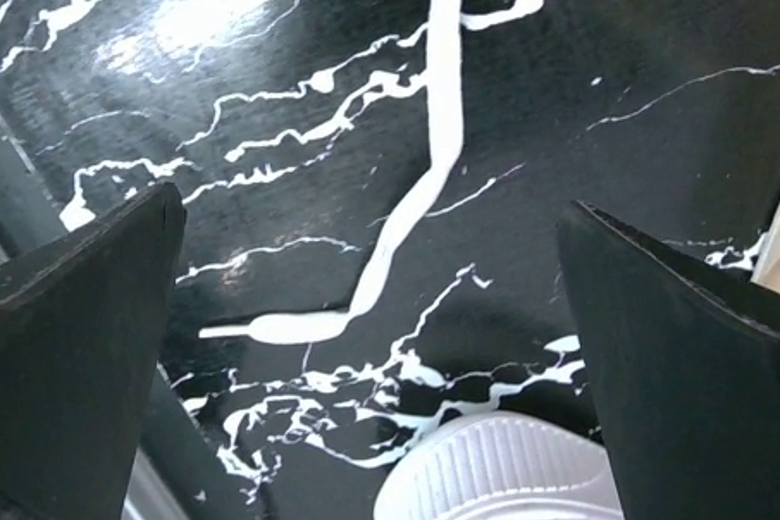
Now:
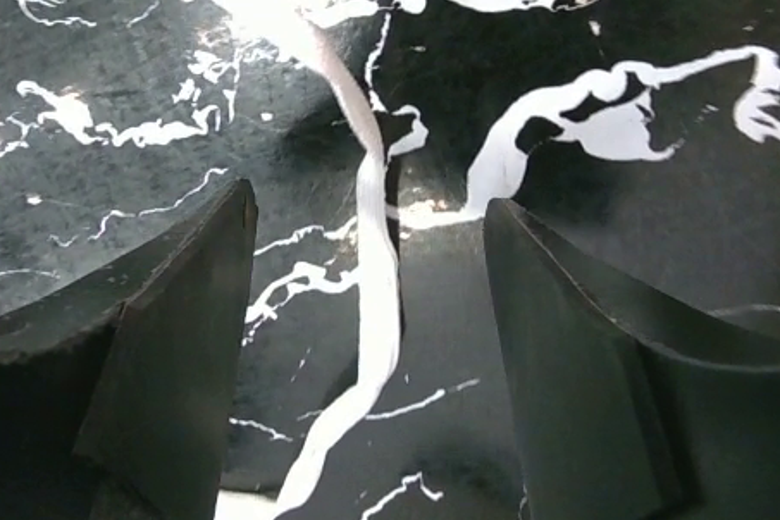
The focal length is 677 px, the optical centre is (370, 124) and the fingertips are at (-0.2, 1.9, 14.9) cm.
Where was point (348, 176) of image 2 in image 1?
out of view
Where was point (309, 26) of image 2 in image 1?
out of view
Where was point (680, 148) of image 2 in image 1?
out of view
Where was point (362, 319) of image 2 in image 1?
[429, 117]
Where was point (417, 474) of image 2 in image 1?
[470, 265]
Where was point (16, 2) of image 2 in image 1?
out of view
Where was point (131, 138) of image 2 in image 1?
out of view
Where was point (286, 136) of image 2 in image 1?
out of view
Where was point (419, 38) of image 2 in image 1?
out of view
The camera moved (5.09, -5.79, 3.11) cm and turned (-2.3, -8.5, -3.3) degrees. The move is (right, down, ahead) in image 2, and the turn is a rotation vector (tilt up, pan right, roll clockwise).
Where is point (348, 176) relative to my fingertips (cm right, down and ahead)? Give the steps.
Match in image 1: out of view, so can't triangulate
Depth by eye ≈ 15.8 cm
Right of the camera = (x − centre x) × depth ÷ focal length = (348 − 370) × 15.8 ÷ 677 = -0.5 cm
Down from the camera = (y − centre y) × depth ÷ focal length = (176 − 124) × 15.8 ÷ 677 = 1.2 cm
From the fingertips = (right, down, depth) − fingertips = (-0.5, 1.2, 15.8) − (-0.2, 1.9, 14.9) = (-0.3, -0.7, 0.9) cm
Is that point where the fingertips would close? maybe
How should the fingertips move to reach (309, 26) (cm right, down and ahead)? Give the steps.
Match in image 1: out of view, so can't triangulate
Depth by eye ≈ 13.5 cm
Right of the camera = (x − centre x) × depth ÷ focal length = (309 − 370) × 13.5 ÷ 677 = -1.2 cm
Down from the camera = (y − centre y) × depth ÷ focal length = (26 − 124) × 13.5 ÷ 677 = -2.0 cm
From the fingertips = (right, down, depth) − fingertips = (-1.2, -2.0, 13.5) − (-0.2, 1.9, 14.9) = (-1.0, -3.9, -1.4) cm
Is that point where the fingertips would close? no
